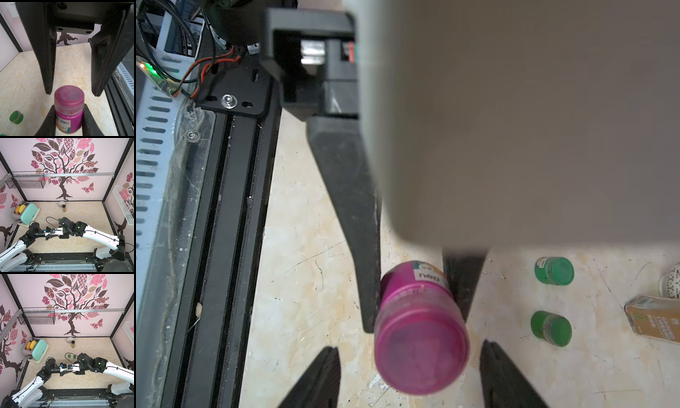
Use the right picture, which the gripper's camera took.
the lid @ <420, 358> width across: 32 mm
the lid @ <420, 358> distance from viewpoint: 94 mm
